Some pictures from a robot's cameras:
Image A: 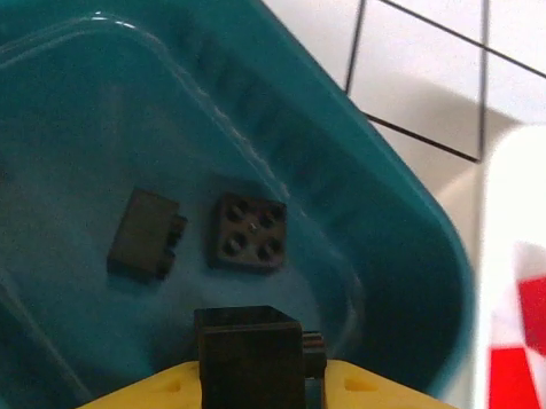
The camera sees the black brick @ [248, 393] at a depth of 0.079 metres.
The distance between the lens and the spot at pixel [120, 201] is 0.207 metres.
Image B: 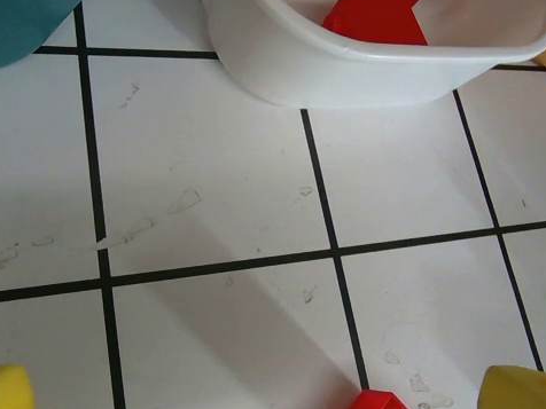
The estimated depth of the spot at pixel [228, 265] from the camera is 0.186 metres.
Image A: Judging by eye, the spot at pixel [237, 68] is 0.218 metres from the camera.
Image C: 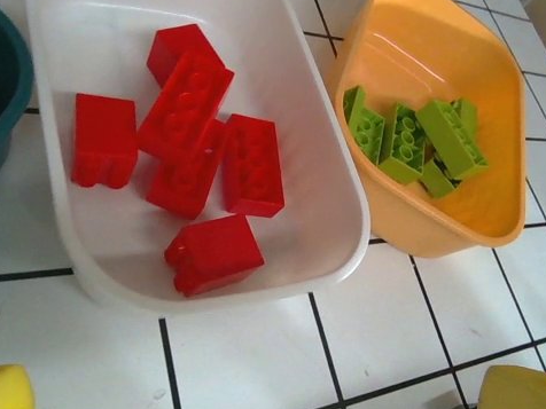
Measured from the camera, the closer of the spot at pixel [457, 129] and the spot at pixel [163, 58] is the spot at pixel [163, 58].
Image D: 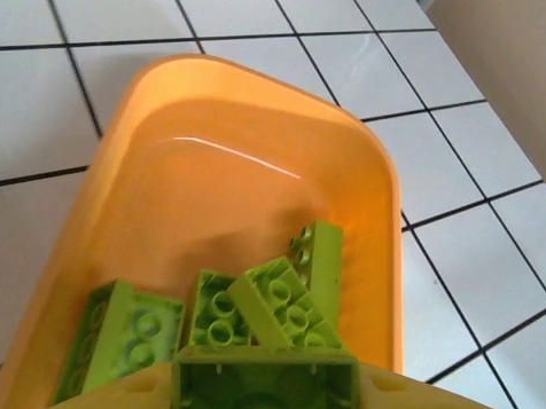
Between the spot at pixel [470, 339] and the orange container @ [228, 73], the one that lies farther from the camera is the spot at pixel [470, 339].
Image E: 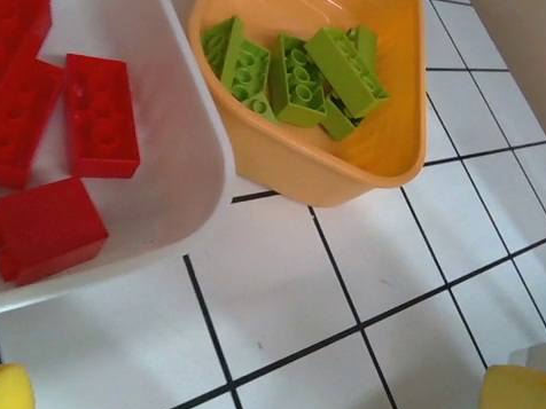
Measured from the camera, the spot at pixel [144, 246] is 0.227 metres away.
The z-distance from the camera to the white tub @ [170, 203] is 0.238 metres.
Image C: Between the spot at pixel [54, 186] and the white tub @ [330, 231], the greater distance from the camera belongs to the white tub @ [330, 231].
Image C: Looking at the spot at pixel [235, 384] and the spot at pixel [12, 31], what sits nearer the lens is the spot at pixel [12, 31].
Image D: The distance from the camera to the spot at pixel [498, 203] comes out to 0.410 metres.
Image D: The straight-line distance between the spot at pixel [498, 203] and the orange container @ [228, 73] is 0.277 metres.
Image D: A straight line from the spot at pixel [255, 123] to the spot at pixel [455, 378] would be 0.214 metres long.
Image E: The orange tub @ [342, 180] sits 0.262 metres from the camera.
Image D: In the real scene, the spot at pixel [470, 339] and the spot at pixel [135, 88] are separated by 0.276 metres, point to point.
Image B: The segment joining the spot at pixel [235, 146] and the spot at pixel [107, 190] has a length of 0.060 metres.
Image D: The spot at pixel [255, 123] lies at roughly 0.295 metres from the camera.
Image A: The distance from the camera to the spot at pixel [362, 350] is 0.211 metres.
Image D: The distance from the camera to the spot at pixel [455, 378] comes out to 0.301 metres.
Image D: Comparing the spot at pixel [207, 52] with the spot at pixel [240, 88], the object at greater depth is the spot at pixel [207, 52].
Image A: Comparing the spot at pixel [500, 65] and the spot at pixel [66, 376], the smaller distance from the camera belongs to the spot at pixel [66, 376].
